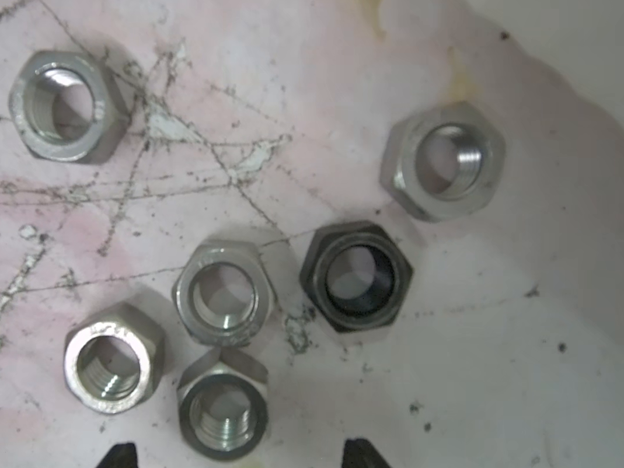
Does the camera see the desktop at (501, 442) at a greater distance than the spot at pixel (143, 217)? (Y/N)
Y
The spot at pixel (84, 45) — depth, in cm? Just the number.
9.2
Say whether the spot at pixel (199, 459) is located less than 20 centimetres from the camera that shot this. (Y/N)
Y
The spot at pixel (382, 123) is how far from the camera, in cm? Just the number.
10.6
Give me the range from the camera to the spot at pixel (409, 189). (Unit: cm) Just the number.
9.7
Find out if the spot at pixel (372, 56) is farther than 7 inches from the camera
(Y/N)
N
